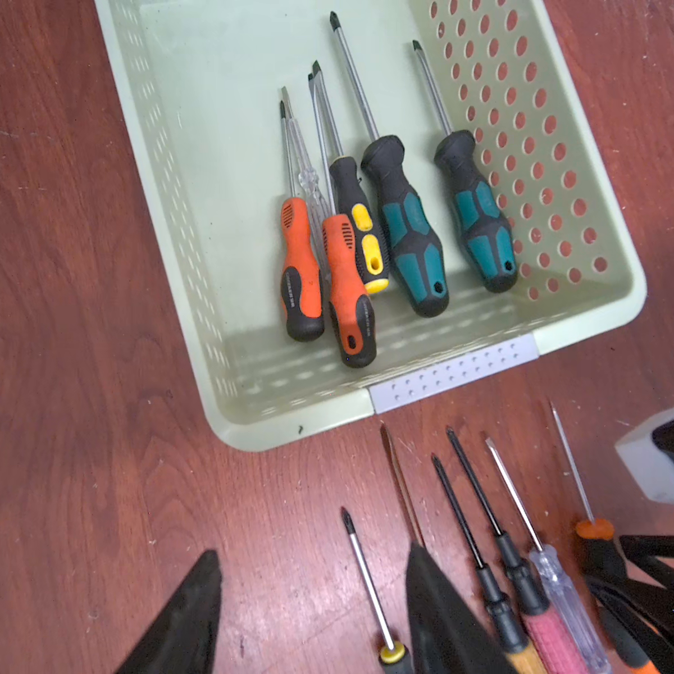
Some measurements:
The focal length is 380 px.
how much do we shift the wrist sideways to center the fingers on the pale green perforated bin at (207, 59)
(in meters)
0.077 meters left
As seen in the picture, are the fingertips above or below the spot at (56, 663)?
above
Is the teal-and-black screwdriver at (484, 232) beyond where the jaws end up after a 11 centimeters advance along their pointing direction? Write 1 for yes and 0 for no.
1
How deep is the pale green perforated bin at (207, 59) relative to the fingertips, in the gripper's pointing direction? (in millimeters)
253 millimeters
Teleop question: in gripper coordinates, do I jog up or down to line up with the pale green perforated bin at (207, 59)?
up
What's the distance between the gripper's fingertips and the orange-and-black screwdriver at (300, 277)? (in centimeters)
15.4 centimeters
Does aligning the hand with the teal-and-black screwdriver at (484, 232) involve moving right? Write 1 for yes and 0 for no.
1
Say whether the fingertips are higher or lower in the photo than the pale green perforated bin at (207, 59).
lower
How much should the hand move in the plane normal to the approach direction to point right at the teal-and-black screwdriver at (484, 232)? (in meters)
0.102 meters right, then 0.039 meters up
